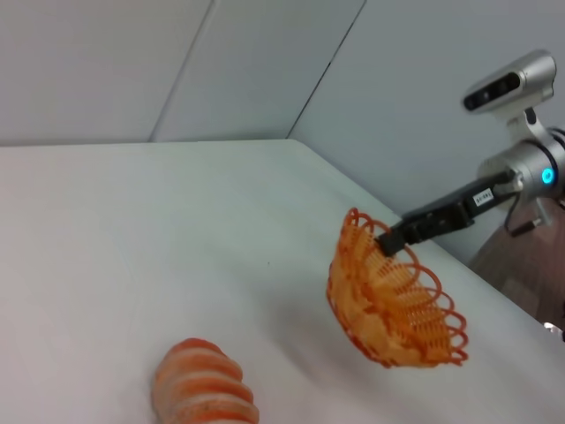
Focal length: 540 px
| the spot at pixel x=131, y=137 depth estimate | 625 millimetres |
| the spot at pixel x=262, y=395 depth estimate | 397 millimetres |
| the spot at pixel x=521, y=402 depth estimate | 591 millimetres |
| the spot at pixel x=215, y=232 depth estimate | 559 millimetres |
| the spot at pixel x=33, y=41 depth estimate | 441 millimetres |
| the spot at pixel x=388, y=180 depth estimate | 931 millimetres |
